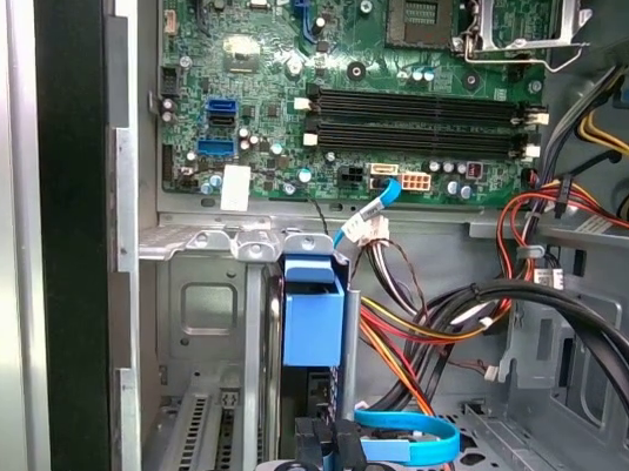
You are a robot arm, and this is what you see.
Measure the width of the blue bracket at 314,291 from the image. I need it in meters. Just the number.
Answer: 0.021
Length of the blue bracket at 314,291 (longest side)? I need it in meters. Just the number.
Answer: 0.040
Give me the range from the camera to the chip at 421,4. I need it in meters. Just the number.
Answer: 0.290
